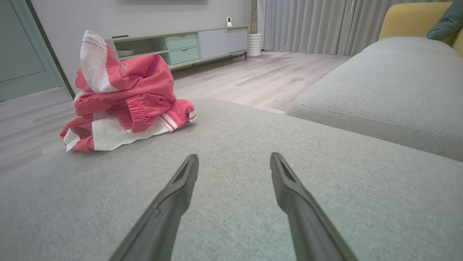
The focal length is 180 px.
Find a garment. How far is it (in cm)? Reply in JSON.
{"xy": [127, 99], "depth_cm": 27.3}
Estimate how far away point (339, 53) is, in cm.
299.8
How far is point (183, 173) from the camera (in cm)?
9.5
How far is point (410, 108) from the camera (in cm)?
37.7
